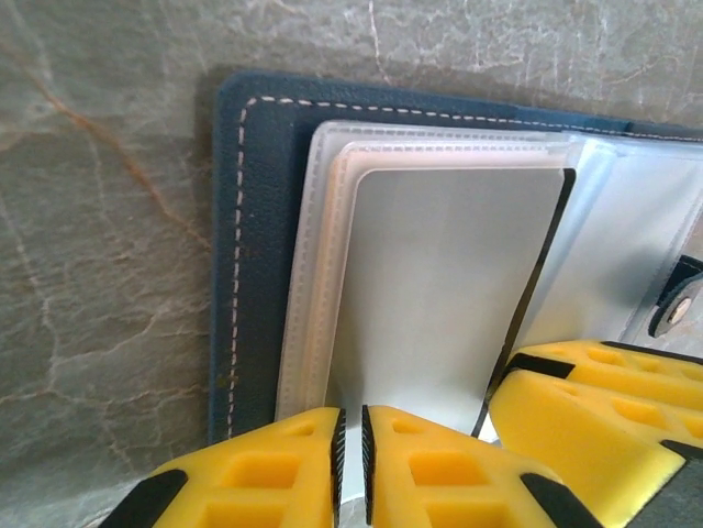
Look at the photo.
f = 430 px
What's the straight distance from the open navy wallet at (255, 220) over to the card holder at (250, 275)? A rough figure will do. -> 1 cm.
I'm trying to tell which is farther from the camera, the silver card at (450, 286) or the open navy wallet at (255, 220). -> The silver card.
need distance the silver card at (450, 286) to the spot at pixel (428, 85)
A rough figure will do. -> 4 cm.
How far does the camera sit from the spot at pixel (442, 404)? A rough figure will do. -> 11 cm.
Depth-wise, which is further back, the card holder at (250, 275) or the spot at pixel (539, 314)? -> The spot at pixel (539, 314).
